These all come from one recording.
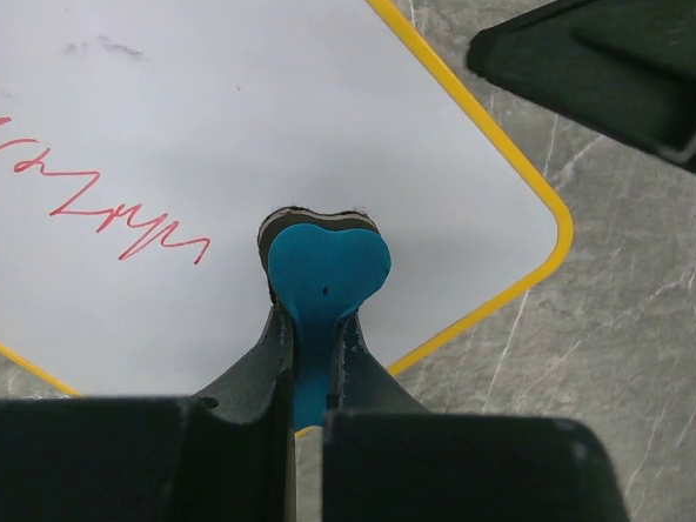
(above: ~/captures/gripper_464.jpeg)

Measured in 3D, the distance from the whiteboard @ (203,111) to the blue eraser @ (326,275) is ten centimetres.
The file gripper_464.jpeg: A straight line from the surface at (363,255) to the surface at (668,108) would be eleven centimetres long.
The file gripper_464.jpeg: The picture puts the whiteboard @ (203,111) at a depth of nineteen centimetres.
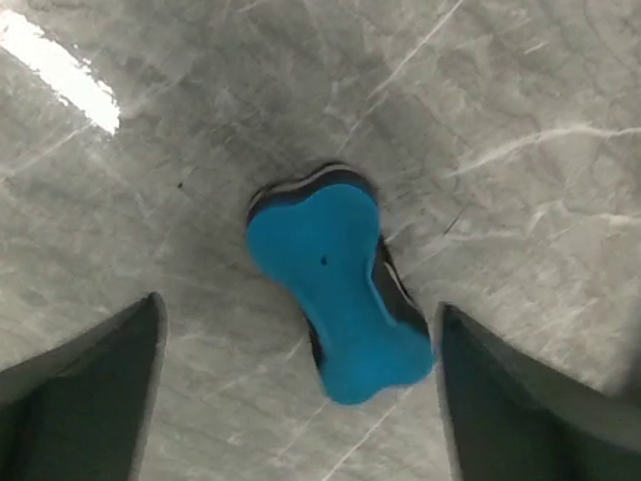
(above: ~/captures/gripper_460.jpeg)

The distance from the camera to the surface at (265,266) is sixteen centimetres.
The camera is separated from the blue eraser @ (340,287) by sixteen centimetres.
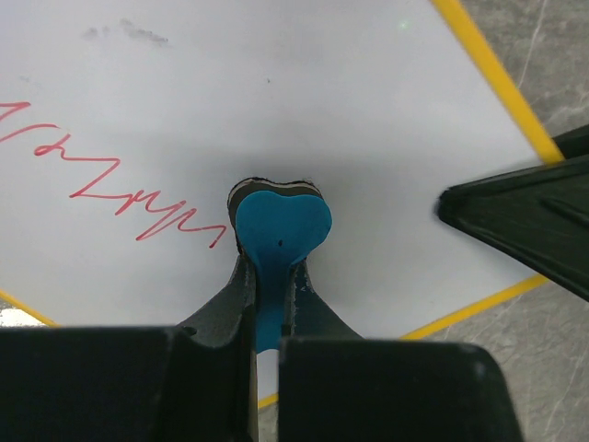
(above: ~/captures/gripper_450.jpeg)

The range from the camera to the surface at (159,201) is eighteen centimetres.
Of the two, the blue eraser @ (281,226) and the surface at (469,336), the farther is the surface at (469,336).
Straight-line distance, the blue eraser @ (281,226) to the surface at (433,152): six centimetres.
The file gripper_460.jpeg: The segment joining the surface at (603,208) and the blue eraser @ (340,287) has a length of nine centimetres.
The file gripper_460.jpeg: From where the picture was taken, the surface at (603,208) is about nineteen centimetres away.
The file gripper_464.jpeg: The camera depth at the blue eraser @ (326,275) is thirteen centimetres.
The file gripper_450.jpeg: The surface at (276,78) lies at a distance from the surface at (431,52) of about six centimetres.
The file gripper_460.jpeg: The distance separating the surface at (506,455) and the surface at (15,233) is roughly fourteen centimetres.
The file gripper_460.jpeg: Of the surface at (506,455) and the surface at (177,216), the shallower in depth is the surface at (506,455).
